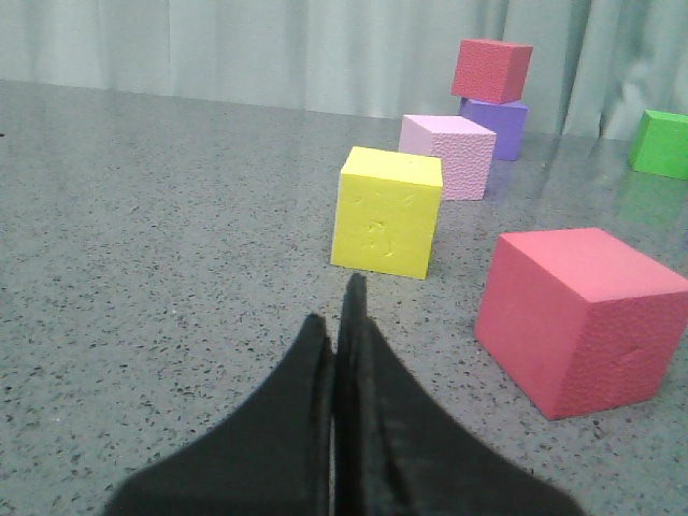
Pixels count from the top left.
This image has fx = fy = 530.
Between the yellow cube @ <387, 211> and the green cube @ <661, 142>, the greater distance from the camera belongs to the green cube.
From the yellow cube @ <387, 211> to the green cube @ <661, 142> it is 43.6 cm.
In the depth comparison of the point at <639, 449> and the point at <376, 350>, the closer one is the point at <376, 350>.
